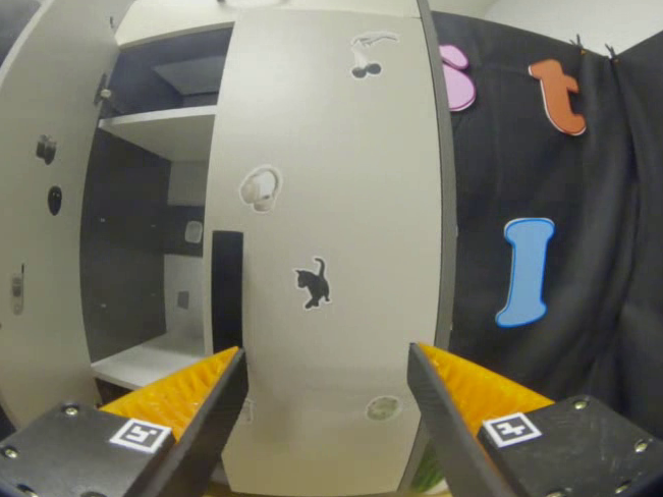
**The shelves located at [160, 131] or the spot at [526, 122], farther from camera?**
My answer is the spot at [526, 122].

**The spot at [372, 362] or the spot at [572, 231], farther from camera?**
My answer is the spot at [572, 231].

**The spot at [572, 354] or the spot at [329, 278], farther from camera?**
My answer is the spot at [572, 354].

